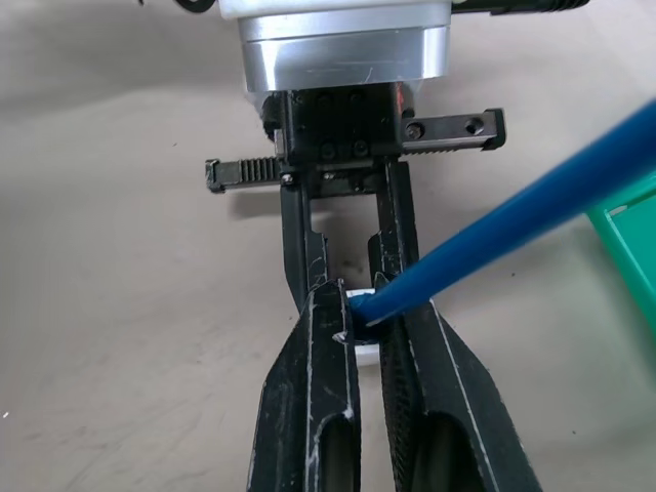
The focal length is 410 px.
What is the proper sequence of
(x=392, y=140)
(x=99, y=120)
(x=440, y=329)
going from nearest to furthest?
(x=440, y=329), (x=392, y=140), (x=99, y=120)

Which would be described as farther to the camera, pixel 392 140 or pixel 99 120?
pixel 99 120

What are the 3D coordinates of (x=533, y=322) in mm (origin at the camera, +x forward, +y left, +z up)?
(147, -77, -28)

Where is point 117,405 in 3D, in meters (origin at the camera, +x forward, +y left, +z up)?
(0.133, 0.069, -0.053)

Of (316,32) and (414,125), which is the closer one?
(316,32)

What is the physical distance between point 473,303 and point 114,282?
13.4 cm

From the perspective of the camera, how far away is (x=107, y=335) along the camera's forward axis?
0.465 feet

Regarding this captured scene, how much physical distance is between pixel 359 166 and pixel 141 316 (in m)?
0.094

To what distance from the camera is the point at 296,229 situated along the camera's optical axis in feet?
0.429

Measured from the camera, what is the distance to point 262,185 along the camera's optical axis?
5.93 inches

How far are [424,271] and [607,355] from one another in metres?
0.120

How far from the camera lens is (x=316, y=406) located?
0.059m

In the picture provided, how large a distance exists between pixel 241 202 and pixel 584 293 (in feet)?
0.453

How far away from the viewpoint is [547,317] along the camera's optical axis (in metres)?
0.148

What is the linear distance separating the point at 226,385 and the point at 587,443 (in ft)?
0.399

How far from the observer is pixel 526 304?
150mm

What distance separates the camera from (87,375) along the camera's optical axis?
5.36 inches

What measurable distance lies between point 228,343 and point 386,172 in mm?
81

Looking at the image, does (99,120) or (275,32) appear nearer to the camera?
(275,32)

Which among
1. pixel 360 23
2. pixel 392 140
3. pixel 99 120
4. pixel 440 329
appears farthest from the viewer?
pixel 99 120

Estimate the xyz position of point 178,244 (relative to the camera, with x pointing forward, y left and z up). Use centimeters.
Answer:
(15.6, 5.7, 0.1)

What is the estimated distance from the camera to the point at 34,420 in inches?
5.11

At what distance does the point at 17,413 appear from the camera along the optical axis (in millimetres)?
130
